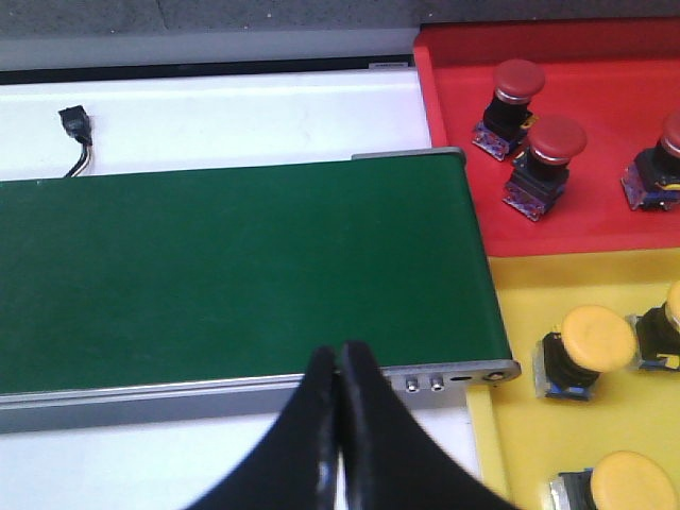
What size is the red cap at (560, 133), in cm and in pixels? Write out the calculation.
Physical size: about 3.6 cm
Opposite edges: (538, 156), (573, 121)
Size in pixels = sqrt((573 - 538)^2 + (156 - 121)^2) = 49 px
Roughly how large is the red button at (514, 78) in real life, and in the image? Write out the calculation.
Physical size: about 3.6 cm
Opposite edges: (494, 78), (544, 78)
Size in pixels = 544 - 494 = 50 px
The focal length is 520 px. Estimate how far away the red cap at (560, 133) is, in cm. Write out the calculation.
Depth = focal length * physical size / size in pixels = 520 * 3.6 / 49 = 38.2 cm
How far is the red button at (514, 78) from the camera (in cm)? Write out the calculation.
Depth = focal length * physical size / size in pixels = 520 * 3.6 / 50 = 37.4 cm
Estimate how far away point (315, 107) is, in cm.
48.6
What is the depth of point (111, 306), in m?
0.306
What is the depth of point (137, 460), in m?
0.327
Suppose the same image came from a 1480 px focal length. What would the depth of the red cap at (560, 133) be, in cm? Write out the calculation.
Depth = focal length * physical size / size in pixels = 1480 * 3.6 / 49 = 108.7 cm
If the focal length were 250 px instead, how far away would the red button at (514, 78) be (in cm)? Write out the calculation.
Depth = focal length * physical size / size in pixels = 250 * 3.6 / 50 = 18.0 cm
